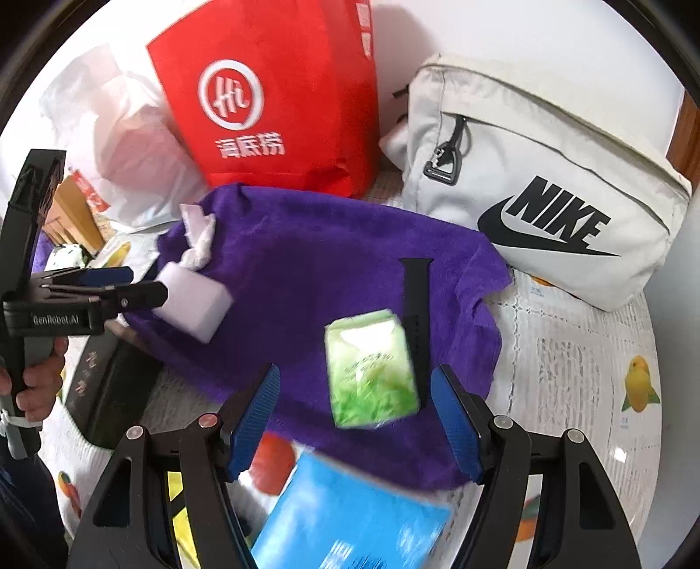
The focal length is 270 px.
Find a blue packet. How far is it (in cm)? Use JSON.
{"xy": [331, 520], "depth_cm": 10.0}
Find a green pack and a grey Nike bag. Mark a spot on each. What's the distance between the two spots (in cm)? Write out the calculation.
Green pack: pixel (370, 370), depth ≈ 17.3 cm
Grey Nike bag: pixel (502, 151), depth ≈ 17.0 cm
Offset in the image plane ≈ 19.8 cm
Depth offset = 17.3 − 17.0 = 0.3 cm
Straight-line distance = √(offset in the image plane² + depth offset²) = √(19.8² + 0.3²) = 19.8 cm
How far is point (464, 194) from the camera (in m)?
0.205
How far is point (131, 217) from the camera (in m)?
0.287
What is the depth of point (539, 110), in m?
0.139
